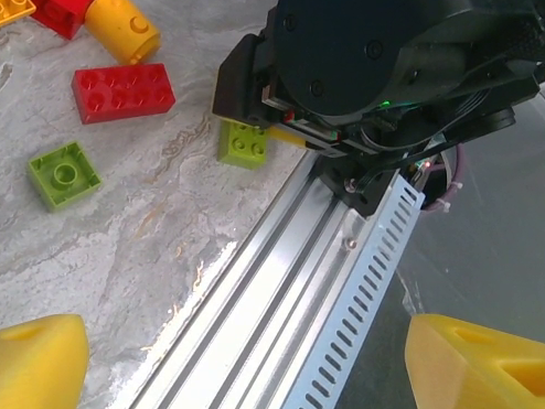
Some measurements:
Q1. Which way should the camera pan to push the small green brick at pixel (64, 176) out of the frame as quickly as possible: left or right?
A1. right

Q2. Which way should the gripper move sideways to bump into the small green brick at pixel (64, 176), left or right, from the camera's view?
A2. left

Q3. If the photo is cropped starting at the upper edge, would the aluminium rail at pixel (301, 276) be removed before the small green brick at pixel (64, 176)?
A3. no

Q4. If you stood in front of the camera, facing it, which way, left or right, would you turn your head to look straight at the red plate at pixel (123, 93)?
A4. right

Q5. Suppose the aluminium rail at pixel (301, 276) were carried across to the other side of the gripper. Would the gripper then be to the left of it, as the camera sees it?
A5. no

